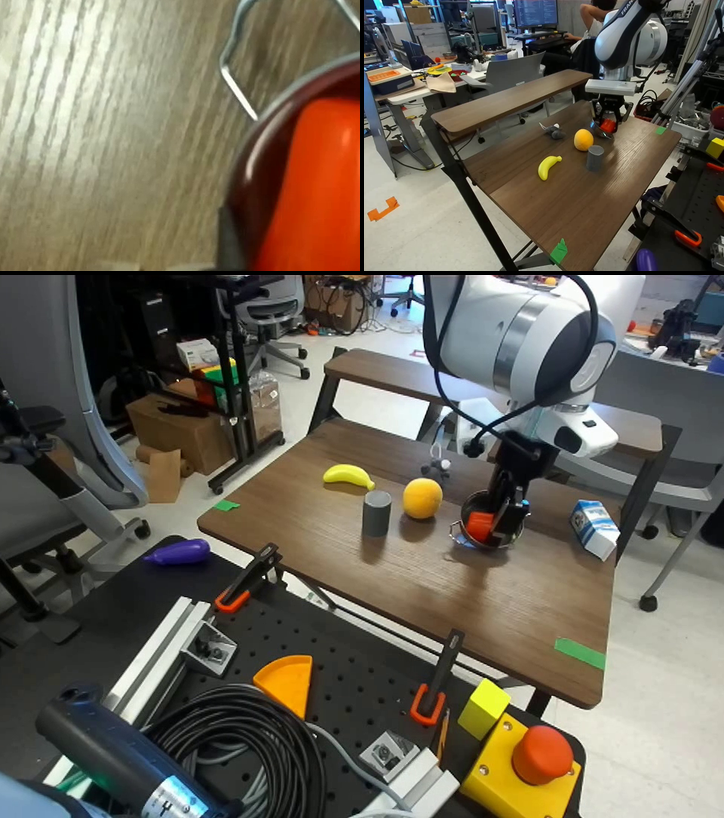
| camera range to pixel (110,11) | 187 millimeters |
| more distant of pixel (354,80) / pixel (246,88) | pixel (246,88) |
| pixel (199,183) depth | 194 millimeters |
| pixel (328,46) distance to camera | 180 millimeters |
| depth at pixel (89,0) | 188 millimeters |
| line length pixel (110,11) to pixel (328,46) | 61 millimeters |
